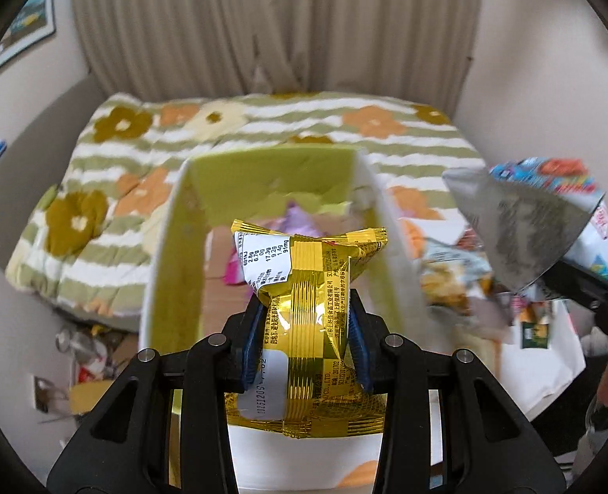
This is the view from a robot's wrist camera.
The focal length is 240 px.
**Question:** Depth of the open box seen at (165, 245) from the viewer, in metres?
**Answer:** 0.217

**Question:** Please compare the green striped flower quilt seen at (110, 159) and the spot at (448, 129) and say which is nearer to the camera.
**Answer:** green striped flower quilt seen at (110, 159)

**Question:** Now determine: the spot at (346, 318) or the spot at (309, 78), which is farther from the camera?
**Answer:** spot at (309, 78)

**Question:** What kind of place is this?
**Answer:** A bedroom, beside a bed

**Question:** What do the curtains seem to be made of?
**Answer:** They seem to be made of fabric.

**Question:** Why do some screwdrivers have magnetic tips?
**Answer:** The magnet holds steel screws on the tip so they don't fall off.

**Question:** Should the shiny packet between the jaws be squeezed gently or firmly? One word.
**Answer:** Gently

